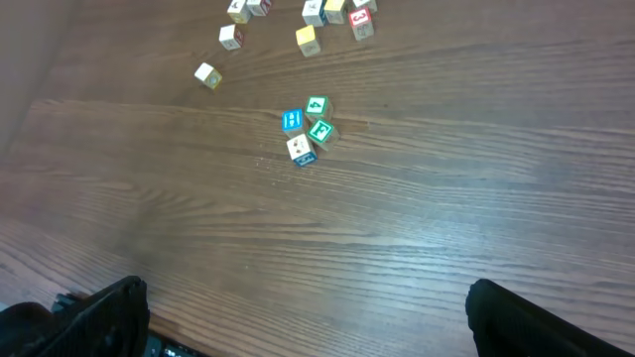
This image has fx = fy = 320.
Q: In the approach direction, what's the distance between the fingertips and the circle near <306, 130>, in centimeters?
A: 38.4cm or so.
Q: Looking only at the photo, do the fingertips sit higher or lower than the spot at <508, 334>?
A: In the photo, the fingertips appear higher than the spot at <508, 334>.
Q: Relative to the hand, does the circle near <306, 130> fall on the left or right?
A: Looks like left.
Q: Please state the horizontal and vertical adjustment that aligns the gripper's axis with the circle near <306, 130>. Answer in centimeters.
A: Shift 1.5cm left and 6.2cm down.
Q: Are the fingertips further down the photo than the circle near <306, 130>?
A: Yes.
